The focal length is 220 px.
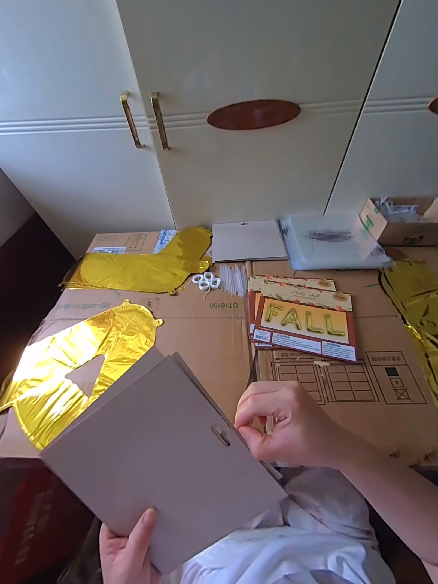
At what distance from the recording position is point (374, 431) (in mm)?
354

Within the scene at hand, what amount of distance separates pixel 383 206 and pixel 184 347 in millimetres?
679

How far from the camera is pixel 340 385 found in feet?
1.290

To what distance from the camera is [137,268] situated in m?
0.601

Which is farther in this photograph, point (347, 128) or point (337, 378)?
point (347, 128)

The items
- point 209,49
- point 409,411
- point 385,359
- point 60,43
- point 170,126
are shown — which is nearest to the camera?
point 409,411

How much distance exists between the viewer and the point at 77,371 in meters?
0.436

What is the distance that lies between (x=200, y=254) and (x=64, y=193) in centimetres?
51.5

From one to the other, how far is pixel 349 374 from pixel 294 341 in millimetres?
111

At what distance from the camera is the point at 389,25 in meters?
0.384

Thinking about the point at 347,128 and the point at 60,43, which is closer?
the point at 347,128

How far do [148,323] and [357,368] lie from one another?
1.411 ft

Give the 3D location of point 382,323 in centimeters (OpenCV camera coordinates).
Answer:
(34.6, 6.6, 46.1)

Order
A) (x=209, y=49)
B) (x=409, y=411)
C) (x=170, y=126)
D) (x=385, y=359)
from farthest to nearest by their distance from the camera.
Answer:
(x=209, y=49) → (x=170, y=126) → (x=385, y=359) → (x=409, y=411)

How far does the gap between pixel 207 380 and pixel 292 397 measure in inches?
9.62

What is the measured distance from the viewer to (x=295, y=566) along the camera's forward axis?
343mm

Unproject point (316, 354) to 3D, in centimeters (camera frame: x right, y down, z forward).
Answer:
(19.0, 12.1, 42.2)

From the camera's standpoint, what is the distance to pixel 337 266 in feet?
1.874

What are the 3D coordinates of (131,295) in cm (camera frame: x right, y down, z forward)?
(-21.6, 0.8, 53.8)

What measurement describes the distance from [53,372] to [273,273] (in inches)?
20.81

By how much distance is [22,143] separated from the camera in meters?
0.619

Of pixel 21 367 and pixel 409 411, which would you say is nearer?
pixel 409 411

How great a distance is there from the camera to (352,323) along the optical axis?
45.3 centimetres
